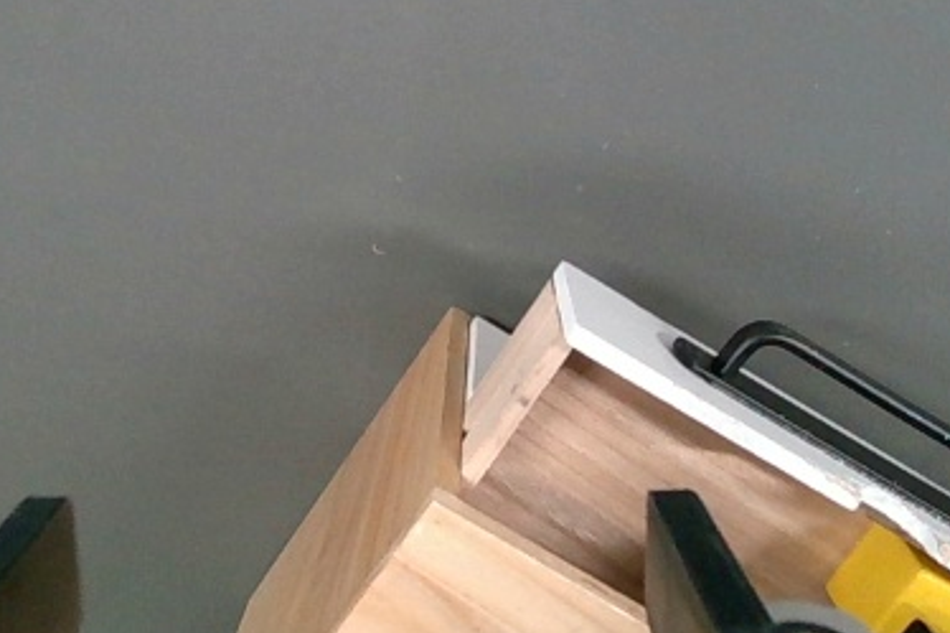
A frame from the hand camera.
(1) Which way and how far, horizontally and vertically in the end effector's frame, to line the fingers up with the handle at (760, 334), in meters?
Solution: 0.153 to the right, 0.024 down
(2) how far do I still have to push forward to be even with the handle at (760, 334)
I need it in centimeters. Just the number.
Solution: 25.8
